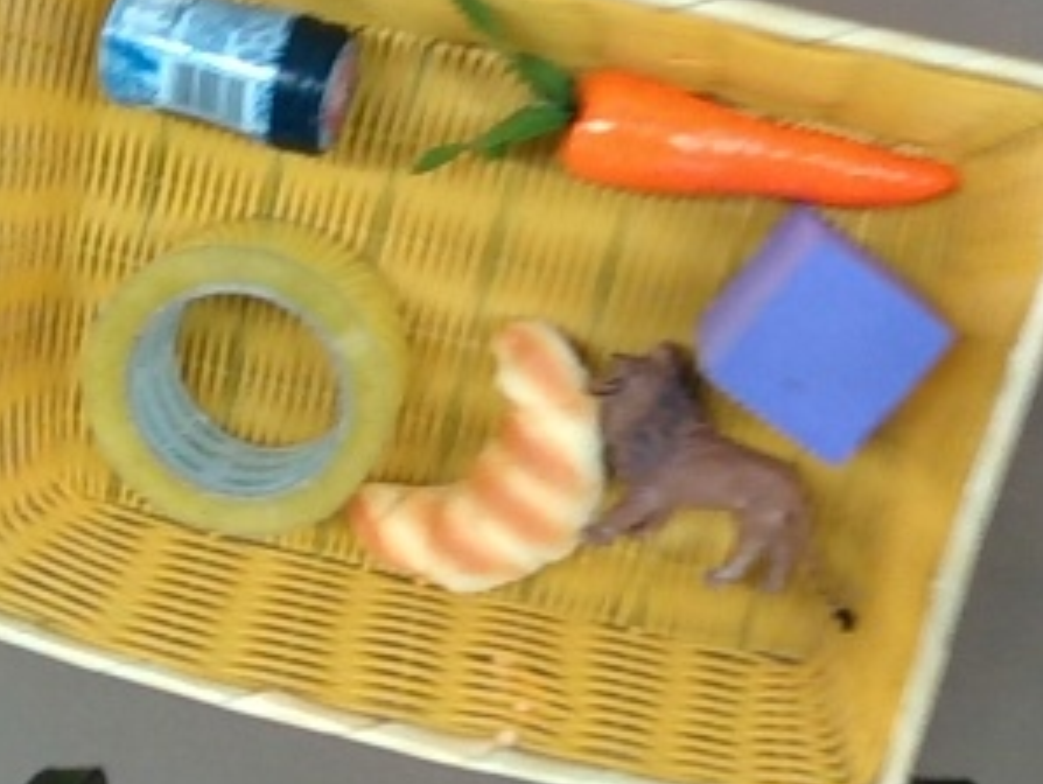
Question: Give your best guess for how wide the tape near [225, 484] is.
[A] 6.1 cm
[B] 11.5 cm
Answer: B

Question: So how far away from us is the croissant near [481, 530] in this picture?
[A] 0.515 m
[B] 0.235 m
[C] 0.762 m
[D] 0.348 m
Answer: A

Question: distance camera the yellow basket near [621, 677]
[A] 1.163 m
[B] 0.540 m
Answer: B

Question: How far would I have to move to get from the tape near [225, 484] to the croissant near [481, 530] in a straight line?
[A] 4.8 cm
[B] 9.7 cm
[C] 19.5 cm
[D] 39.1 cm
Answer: B

